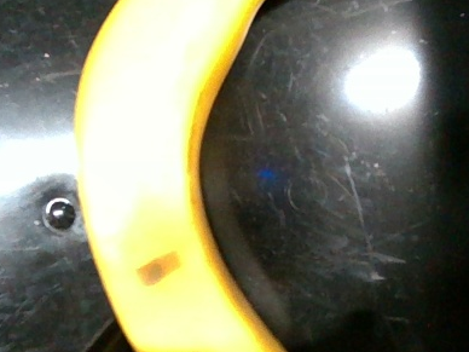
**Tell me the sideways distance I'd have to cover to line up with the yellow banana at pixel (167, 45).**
My estimate is 2.3 centimeters to the left.

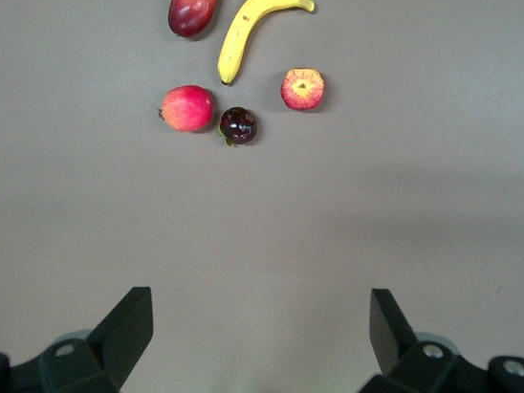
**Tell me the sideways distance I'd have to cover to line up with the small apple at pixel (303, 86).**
My estimate is 3.9 centimeters to the right.

